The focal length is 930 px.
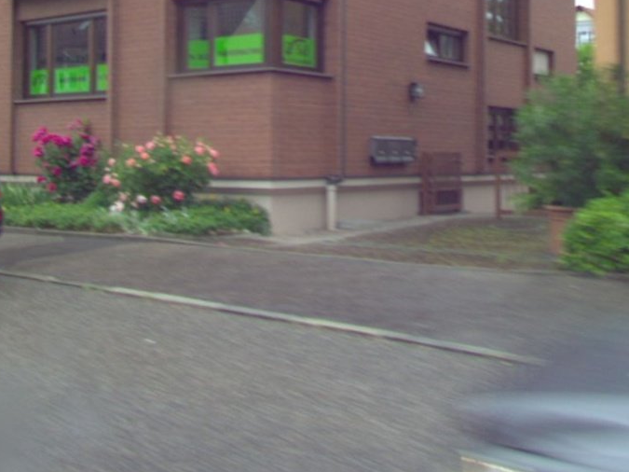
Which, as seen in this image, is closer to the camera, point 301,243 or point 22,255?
point 22,255

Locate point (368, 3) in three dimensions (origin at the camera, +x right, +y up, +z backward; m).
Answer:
(0.86, 3.56, -14.39)

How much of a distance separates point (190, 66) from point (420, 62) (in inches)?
165

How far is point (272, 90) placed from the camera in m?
12.6

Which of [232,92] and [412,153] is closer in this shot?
[232,92]

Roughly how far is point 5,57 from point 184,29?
4242mm

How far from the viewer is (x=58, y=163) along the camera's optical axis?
14.6 meters

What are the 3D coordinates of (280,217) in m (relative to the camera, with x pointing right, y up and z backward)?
(-0.48, 0.26, -13.13)

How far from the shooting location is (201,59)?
544 inches

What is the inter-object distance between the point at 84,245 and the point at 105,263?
1788 mm

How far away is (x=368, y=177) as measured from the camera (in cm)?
1462

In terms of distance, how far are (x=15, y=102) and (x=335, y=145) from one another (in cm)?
605

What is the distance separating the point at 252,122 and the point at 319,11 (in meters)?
2.12

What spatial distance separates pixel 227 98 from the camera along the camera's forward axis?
13.1 m

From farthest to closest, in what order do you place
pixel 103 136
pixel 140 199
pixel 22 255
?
pixel 103 136 → pixel 140 199 → pixel 22 255

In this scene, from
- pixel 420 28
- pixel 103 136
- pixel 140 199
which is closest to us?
pixel 140 199

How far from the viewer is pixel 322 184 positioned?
1373cm

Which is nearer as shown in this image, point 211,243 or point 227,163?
point 211,243

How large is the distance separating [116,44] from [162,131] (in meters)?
4.31

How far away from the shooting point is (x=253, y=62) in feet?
42.8

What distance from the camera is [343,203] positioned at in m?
14.3

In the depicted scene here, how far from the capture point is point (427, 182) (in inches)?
625

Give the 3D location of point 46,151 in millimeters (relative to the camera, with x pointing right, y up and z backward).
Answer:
(-4515, 1380, -15527)
